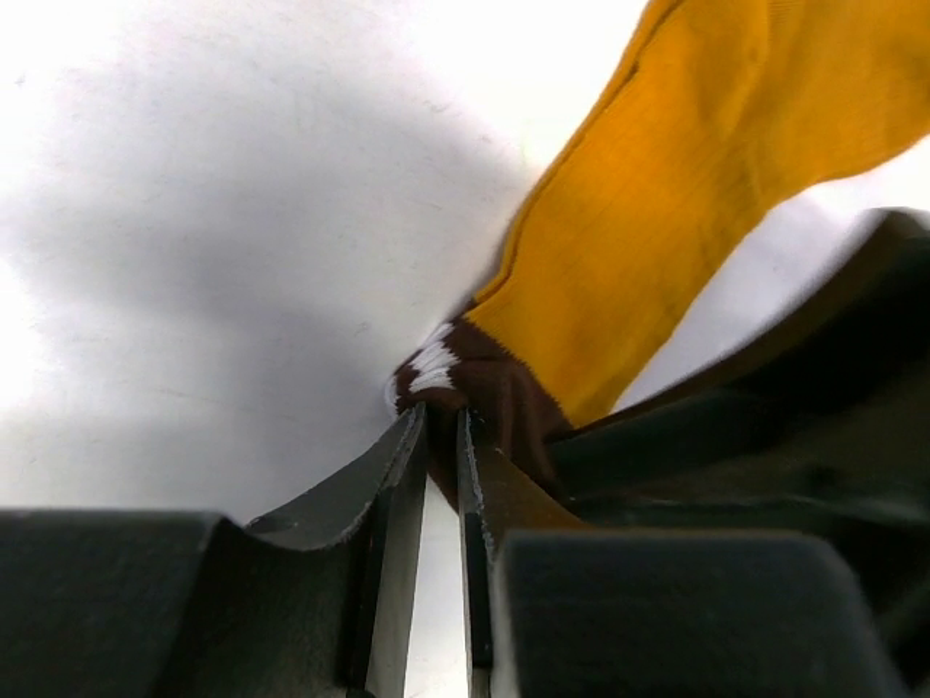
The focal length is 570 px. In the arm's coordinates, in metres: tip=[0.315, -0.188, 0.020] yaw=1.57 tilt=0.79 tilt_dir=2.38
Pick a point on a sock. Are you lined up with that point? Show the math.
Sock: at (734, 105)
Going straight down, the gripper lands at: (435, 416)
Error right in the picture ~ 0.112 m
Error up in the picture ~ 0.082 m
Picture right, in the arm's axes = (cos(yaw), sin(yaw)) = (cos(1.57), sin(1.57)) = (0.001, 1.000)
Picture up, in the arm's axes = (-sin(yaw), cos(yaw)) = (-1.000, 0.001)
Move = error right * picture right + error up * picture up = 0.112 * (0.001, 1.000) + 0.082 * (-1.000, 0.001) = (-0.082, 0.112) m
New position = tip + move = (0.315, -0.188) + (-0.082, 0.112) = (0.233, -0.076) m
Distance to move = sqrt((-0.082)**2 + 0.112**2) = 0.139 m
Lined up (within 0.02 m)? 0.139 >= 0.02, so no
